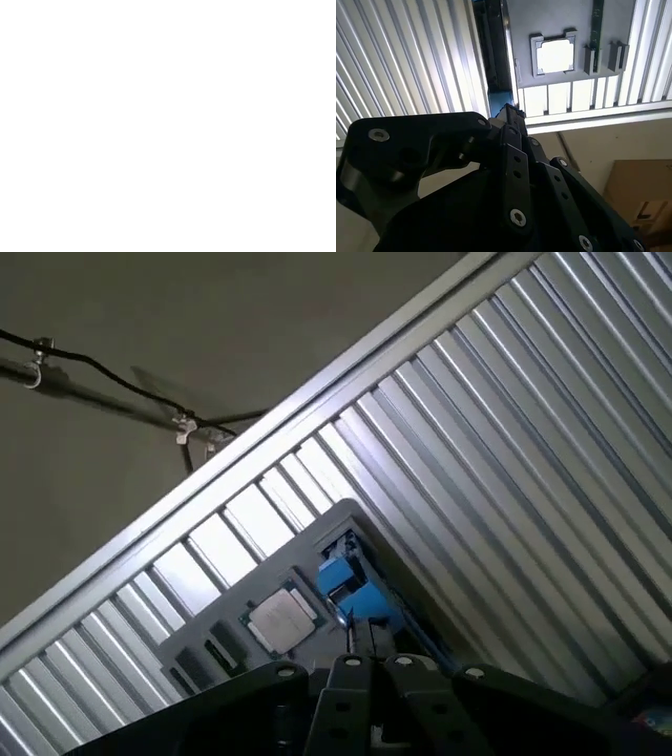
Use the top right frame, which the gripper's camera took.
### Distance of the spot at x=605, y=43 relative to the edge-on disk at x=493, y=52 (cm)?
21.0

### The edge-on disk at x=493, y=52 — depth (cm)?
15.5

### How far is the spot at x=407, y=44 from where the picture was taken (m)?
0.297

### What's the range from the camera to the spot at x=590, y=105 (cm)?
35.3

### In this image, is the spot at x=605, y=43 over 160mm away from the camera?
yes

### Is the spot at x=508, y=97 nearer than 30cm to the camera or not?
yes

